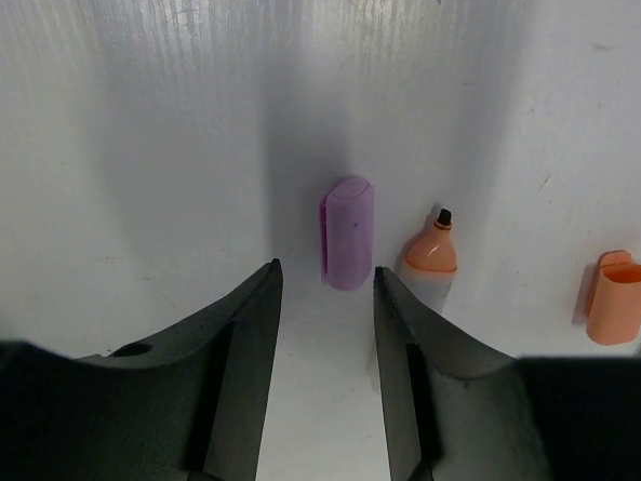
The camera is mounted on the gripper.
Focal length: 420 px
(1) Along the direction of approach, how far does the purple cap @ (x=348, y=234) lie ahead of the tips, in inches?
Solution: About 0.5 inches, forward only.
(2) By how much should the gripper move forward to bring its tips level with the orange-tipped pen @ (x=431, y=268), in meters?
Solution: 0.018 meters.
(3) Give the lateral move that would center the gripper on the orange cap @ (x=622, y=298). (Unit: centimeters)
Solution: I'd say 13.2 centimeters to the right.
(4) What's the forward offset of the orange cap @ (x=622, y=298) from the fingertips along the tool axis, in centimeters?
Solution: 1.5 centimeters forward.
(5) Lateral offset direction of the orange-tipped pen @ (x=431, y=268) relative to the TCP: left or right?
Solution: The orange-tipped pen @ (x=431, y=268)? right.
